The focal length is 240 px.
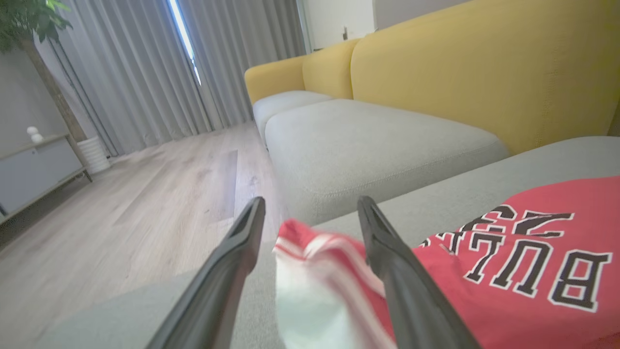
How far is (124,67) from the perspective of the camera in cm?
285.1

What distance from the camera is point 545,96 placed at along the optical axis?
531 mm

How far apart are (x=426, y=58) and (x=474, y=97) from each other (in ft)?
0.838

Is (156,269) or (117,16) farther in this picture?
(117,16)

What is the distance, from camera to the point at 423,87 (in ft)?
2.909

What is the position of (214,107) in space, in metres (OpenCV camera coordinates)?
(-1.344, -1.088, 3.289)

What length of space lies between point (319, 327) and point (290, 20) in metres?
3.755

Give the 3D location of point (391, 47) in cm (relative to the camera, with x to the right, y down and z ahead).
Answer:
(35.6, -60.4, 102.6)

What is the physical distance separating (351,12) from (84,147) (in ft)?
9.452

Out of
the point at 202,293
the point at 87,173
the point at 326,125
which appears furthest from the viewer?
the point at 87,173

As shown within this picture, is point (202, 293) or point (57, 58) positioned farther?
point (57, 58)

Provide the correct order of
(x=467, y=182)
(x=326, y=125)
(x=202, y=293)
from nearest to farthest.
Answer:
1. (x=202, y=293)
2. (x=467, y=182)
3. (x=326, y=125)

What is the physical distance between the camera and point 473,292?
17.2 cm

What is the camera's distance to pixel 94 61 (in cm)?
272.8

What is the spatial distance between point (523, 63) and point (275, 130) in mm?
892

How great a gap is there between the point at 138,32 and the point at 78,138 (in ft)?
4.762

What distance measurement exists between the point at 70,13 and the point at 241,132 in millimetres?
2358

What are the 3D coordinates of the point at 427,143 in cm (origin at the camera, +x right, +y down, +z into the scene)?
(29.6, -10.5, 59.3)

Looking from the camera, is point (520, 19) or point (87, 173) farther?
point (87, 173)

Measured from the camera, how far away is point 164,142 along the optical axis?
10.844ft

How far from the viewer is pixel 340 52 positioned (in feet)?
5.085

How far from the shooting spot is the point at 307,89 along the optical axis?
246.1cm

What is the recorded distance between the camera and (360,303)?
0.160 metres
